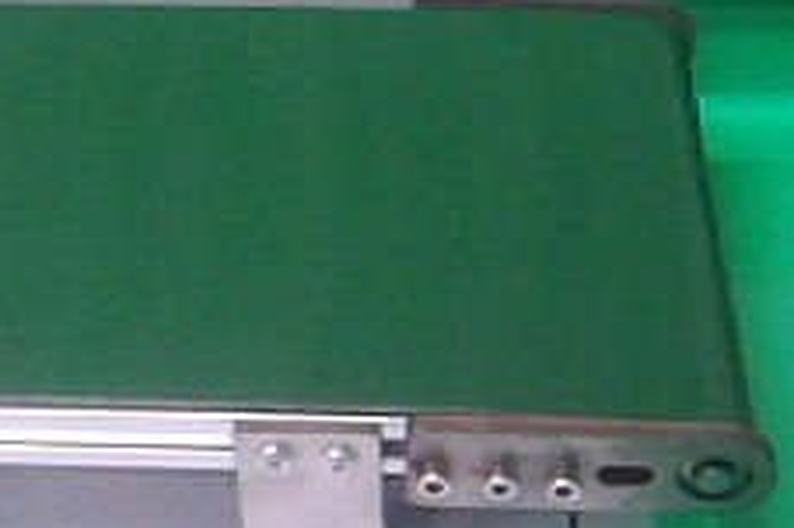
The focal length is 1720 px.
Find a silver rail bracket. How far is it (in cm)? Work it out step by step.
Position in the image: (309, 473)
Endpoints: (243, 512), (383, 512)
Apparent span = 383 - 243 = 140 px
Physical span ≈ 3.3 cm
Depth = focal length · physical span / apparent span = 1720 · 3.3 / 140 = 40.5 cm
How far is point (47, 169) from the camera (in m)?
0.451
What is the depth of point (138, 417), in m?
0.390
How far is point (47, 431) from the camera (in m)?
0.392
